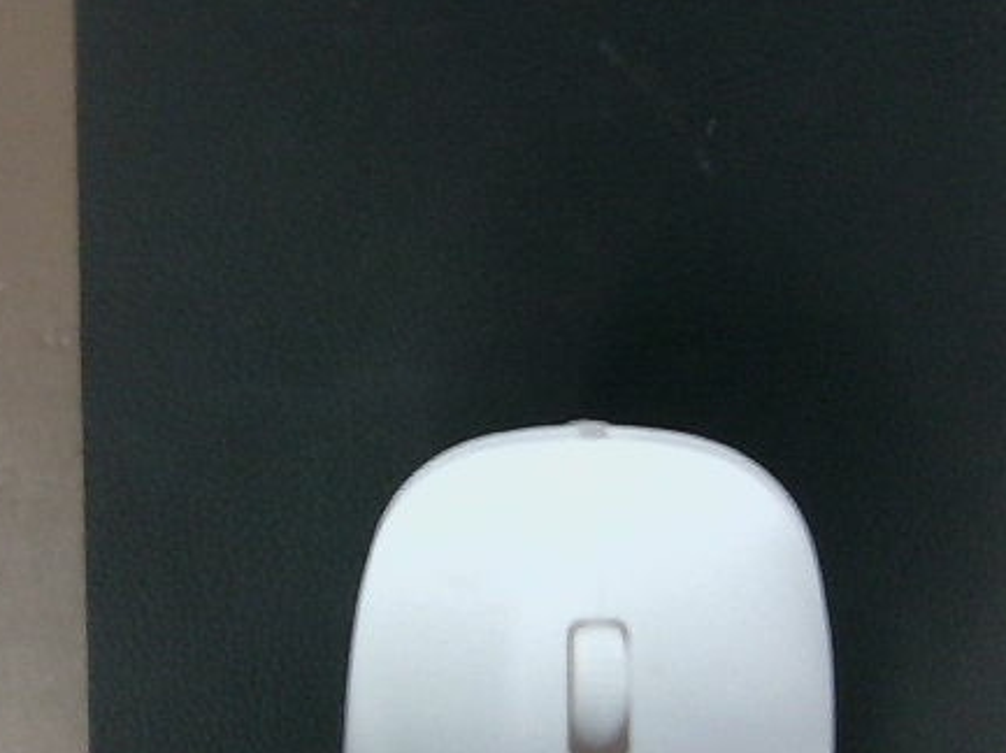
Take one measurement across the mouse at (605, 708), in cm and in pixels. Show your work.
True size ≈ 5.8 cm
Edges: (347, 708), (832, 708)
Size in pixels = 832 − 347 = 485 px
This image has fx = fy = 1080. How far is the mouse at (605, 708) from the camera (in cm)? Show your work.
Depth = focal length × true size / size in pixels = 1080 × 5.8 / 485 = 12.9 cm
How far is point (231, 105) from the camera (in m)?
0.172
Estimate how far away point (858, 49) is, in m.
0.177
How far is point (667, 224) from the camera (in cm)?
17.7
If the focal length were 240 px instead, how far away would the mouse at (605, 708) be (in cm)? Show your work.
Depth = focal length × true size / size in pixels = 240 × 5.8 / 485 = 2.9 cm
